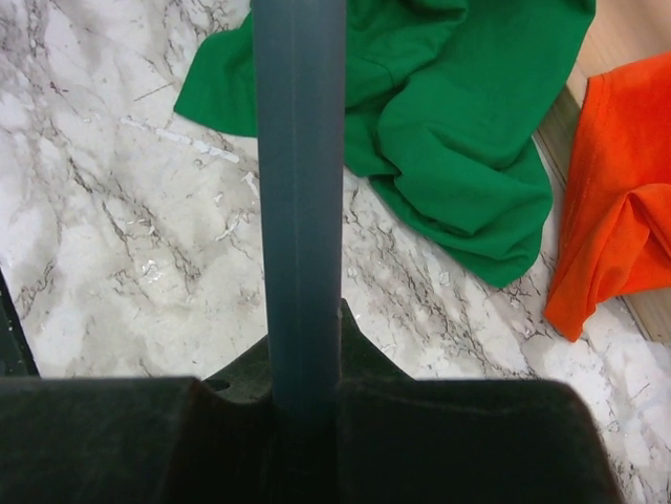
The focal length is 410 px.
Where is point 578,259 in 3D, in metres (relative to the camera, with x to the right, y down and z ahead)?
(0.161, 0.004, 0.274)

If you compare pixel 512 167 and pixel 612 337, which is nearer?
pixel 512 167

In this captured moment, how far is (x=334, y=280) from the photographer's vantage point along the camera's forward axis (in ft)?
0.21

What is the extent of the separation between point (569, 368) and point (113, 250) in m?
0.34

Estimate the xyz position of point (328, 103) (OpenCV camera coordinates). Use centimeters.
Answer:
(-0.1, -2.0, 5.5)

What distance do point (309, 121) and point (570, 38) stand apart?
303 millimetres

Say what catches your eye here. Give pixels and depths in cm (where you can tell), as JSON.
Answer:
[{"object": "t-shirt", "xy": [451, 126], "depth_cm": 27.4}, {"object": "hanger", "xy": [301, 189]}]

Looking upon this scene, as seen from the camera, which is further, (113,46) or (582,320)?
(113,46)

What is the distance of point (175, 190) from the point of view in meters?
0.29

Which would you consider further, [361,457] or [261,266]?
[261,266]

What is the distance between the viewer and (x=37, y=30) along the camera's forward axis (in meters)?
0.30

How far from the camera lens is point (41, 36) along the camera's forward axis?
30.3 cm

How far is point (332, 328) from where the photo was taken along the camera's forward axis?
6.7 cm

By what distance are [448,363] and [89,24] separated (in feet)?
1.20

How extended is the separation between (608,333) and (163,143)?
0.36 metres

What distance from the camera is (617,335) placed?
30.9cm

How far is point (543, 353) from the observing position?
0.30m

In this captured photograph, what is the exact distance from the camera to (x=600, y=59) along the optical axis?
1.127 ft
